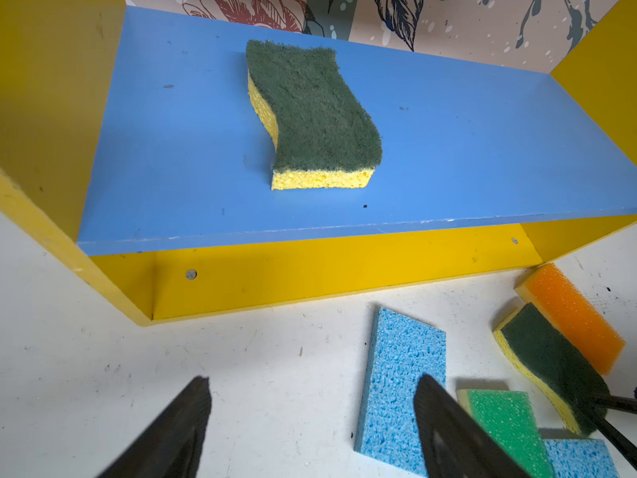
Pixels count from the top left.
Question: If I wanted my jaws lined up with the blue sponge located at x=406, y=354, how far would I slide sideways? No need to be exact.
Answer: Right: 4 in

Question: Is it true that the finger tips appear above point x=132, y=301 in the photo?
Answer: No

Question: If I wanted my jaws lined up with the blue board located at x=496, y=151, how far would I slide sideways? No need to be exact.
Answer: Right: 7 in

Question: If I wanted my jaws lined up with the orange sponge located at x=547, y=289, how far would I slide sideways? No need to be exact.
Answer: Right: 12 in

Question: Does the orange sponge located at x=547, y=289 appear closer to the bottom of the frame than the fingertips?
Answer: No

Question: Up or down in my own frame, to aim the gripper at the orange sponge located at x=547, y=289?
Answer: Down

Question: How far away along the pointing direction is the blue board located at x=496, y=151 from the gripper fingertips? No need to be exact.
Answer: About 7 in

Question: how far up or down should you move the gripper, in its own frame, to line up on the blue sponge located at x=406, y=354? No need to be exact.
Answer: Down: 5 in

